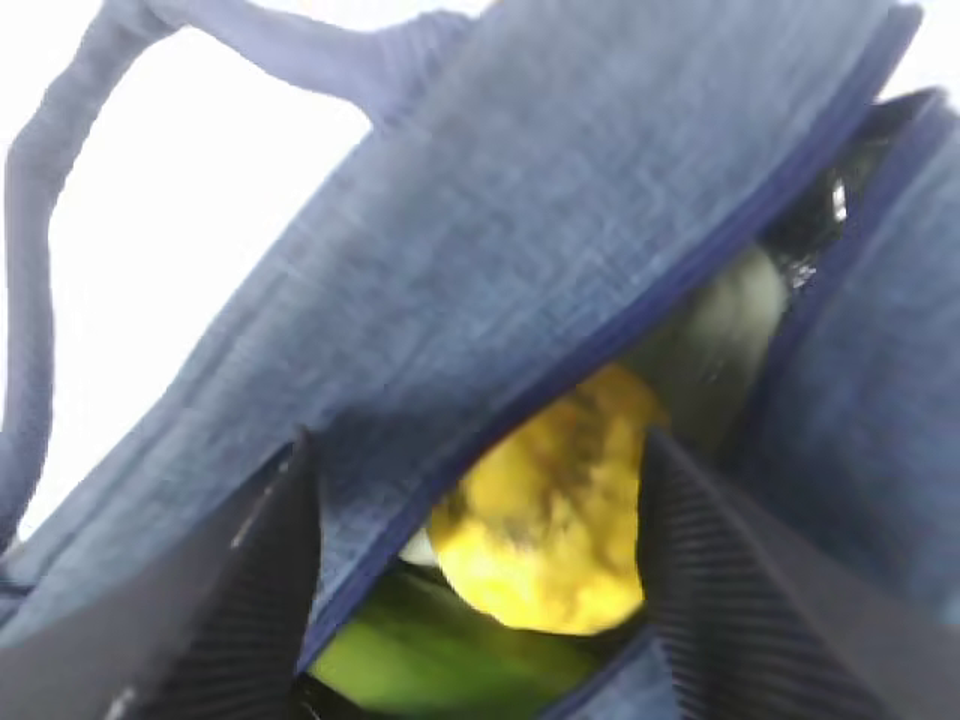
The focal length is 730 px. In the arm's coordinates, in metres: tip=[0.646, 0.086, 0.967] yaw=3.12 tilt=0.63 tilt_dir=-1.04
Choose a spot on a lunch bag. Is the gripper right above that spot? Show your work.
Lunch bag: at (602, 153)
Spot straight below the gripper: (511, 475)
Error right in the image ≈ 0.023 m
Error up in the image ≈ 0.051 m
Image right, in the arm's axes = (cos(yaw), sin(yaw)) = (cos(3.12), sin(3.12)) = (-1.000, 0.022)
Image up, in the arm's axes = (-sin(yaw), cos(yaw)) = (-0.022, -1.000)
Move = error right · image right + error up · image up = 0.023 · (-1.000, 0.022) + 0.051 · (-0.022, -1.000) = (-0.024, -0.050) m
Goal = tip + move = (0.646, 0.086) + (-0.024, -0.050) = (0.622, 0.036) m
Length of the move = √((-0.024)² + (-0.050)²) = 0.055 m
Lined up (within 0.02 m)? 0.055 ≥ 0.02, so no
